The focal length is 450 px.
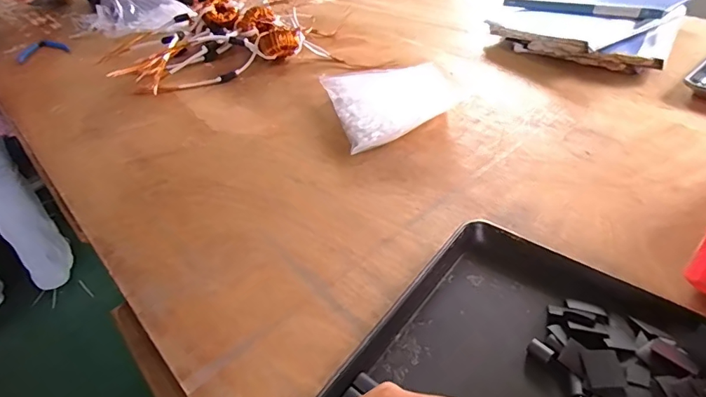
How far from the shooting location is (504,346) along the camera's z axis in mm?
421

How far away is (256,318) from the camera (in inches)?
17.92

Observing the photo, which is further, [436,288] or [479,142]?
[479,142]

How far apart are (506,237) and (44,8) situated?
152.1 centimetres

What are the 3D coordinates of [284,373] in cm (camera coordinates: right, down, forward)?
(-6.2, 15.8, 41.1)

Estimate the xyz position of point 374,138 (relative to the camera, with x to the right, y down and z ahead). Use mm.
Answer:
(30, -87, 655)

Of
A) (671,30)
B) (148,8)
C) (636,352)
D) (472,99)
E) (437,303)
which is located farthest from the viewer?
(148,8)

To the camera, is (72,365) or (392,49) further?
(72,365)

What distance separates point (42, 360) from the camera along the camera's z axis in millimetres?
1325

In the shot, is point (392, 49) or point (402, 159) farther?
point (392, 49)

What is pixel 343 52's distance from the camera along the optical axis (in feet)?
3.139

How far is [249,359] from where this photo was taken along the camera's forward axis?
42.1cm

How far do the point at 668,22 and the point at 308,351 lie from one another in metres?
0.943

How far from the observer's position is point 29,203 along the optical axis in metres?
1.291

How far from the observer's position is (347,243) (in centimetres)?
53.3

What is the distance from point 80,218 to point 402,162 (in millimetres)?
449

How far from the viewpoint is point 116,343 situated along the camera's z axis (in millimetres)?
1394

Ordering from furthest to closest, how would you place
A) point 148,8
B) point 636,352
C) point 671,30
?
point 148,8 → point 671,30 → point 636,352

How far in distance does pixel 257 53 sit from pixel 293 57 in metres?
0.077

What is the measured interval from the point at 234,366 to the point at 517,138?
19.91 inches

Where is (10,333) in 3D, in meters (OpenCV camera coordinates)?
(-1.029, 0.405, 1.330)

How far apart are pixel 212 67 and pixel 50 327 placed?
1.010 metres

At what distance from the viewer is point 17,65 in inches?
39.71
